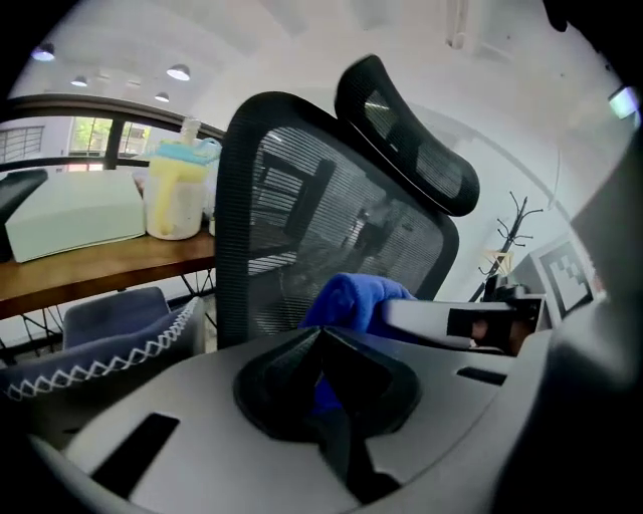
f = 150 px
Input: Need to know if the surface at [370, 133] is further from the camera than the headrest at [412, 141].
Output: nope
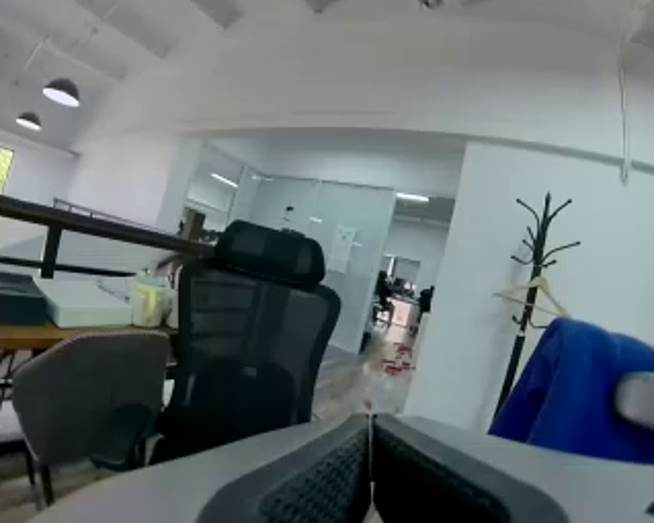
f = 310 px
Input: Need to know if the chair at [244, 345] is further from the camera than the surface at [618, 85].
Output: nope
